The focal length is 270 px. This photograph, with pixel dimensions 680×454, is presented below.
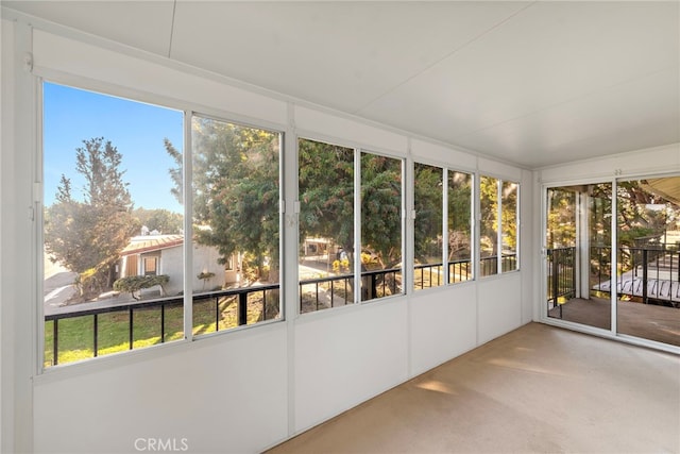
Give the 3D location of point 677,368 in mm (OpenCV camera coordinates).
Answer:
(3442, 1442, 2795)

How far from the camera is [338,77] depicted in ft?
5.42

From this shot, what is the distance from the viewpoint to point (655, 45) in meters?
1.35

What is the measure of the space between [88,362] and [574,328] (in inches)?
206

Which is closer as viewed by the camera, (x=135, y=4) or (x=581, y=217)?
(x=135, y=4)

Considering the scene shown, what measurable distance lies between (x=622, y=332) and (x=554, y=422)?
250 cm

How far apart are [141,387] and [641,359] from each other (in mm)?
4622

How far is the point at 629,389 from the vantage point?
2.43m

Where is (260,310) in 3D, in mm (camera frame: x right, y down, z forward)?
(-542, 575, 1875)

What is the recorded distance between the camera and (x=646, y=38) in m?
1.30

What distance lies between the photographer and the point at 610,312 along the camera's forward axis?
3650 millimetres

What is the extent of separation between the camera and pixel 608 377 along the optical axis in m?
2.62

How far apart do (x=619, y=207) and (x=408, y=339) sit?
340 centimetres

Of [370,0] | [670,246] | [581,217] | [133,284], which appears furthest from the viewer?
[581,217]

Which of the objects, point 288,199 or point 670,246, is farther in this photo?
point 670,246

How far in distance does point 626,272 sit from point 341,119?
4.21 m

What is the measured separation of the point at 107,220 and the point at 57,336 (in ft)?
1.89

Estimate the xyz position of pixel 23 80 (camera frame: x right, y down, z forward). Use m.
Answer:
(-1.36, -0.63, 1.18)

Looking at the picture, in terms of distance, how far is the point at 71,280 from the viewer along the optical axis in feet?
4.35

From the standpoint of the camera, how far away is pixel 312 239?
2.10 m

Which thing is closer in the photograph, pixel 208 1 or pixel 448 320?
pixel 208 1

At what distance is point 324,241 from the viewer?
2174 millimetres

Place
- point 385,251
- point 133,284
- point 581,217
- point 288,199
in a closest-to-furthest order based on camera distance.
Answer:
point 133,284, point 288,199, point 385,251, point 581,217
